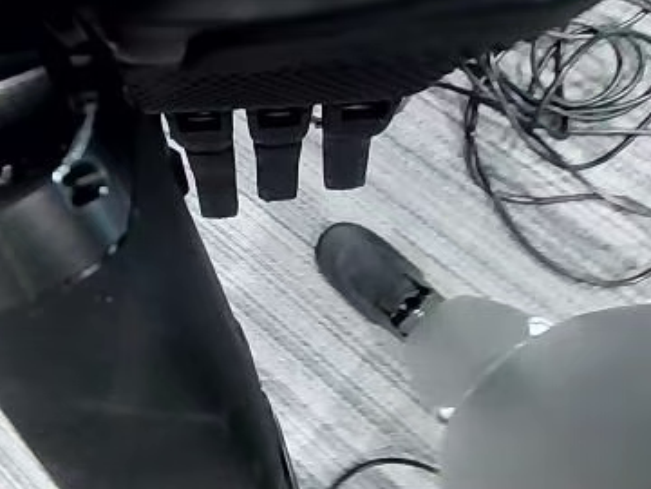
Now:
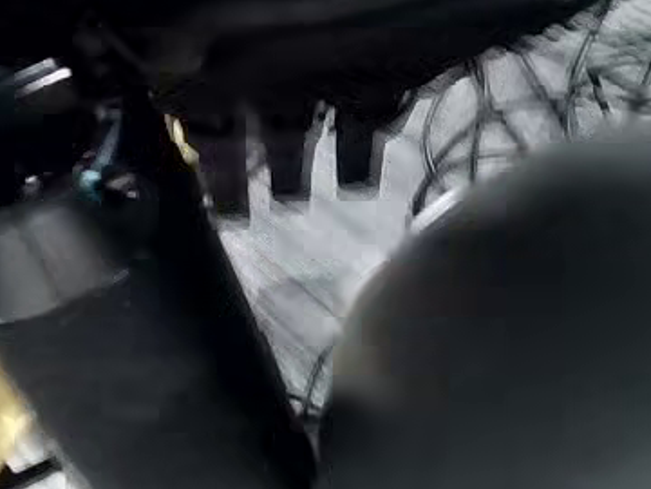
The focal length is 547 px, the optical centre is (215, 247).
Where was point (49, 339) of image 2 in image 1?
on the gripper
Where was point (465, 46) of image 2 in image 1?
on the gripper
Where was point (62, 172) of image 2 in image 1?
moved
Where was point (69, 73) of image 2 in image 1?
moved
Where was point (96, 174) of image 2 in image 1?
moved
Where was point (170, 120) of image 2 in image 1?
on the gripper
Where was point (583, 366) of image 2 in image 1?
out of view
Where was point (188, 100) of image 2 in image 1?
on the gripper
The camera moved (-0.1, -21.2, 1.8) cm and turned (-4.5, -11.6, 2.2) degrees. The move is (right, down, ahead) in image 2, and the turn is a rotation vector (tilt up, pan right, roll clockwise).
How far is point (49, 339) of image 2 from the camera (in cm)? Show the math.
In image 1: it moves with the camera, so can't triangulate
Depth ≈ 7.3 cm
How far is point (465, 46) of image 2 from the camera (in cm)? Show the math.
In image 1: it moves with the camera, so can't triangulate
Depth ≈ 6.1 cm
